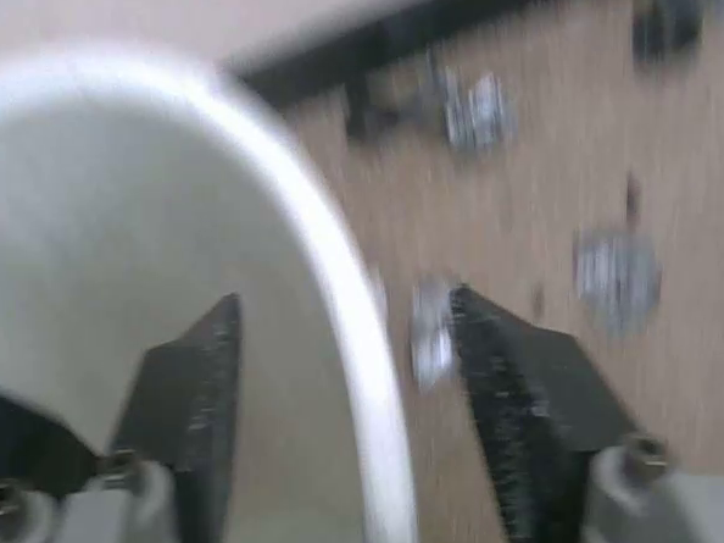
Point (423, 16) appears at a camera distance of 552 millimetres.
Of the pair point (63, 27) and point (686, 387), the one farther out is point (63, 27).
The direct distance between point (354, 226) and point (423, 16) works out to 169 millimetres.
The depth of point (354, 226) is 489 millimetres.
